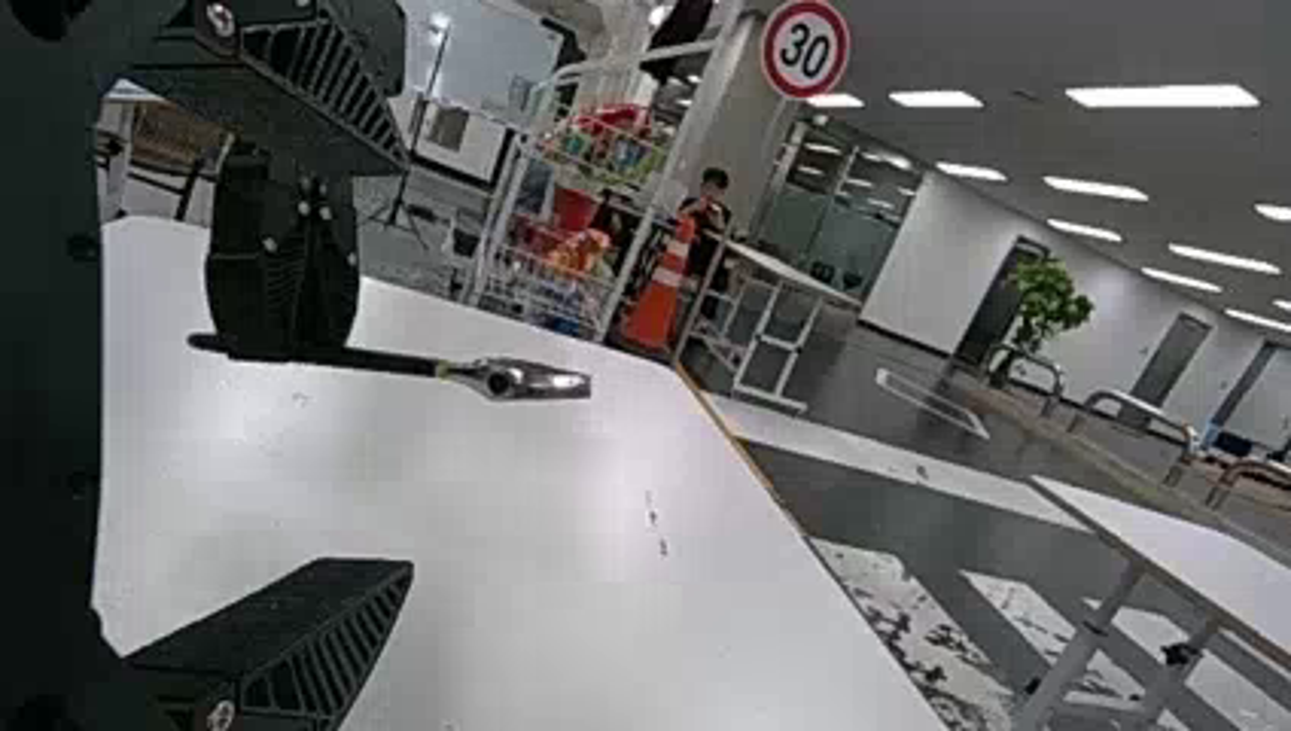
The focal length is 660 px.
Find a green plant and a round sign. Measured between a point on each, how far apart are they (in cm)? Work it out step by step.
Green plant: pixel (1055, 312), depth: about 616.2 cm
Round sign: pixel (805, 38), depth: about 306.4 cm
Gap in the image plane: about 321.8 cm
Depth gap = 616.2 - 306.4 = 309.8 cm
Distance = sqrt(gap in the image plane^2 + depth gap^2) = sqrt(321.8^2 + 309.8^2) = 446.7 cm
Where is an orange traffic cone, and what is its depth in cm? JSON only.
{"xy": [647, 327], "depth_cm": 353.1}
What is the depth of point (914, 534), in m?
2.73
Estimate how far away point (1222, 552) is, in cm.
110.6
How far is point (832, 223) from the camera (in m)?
6.24
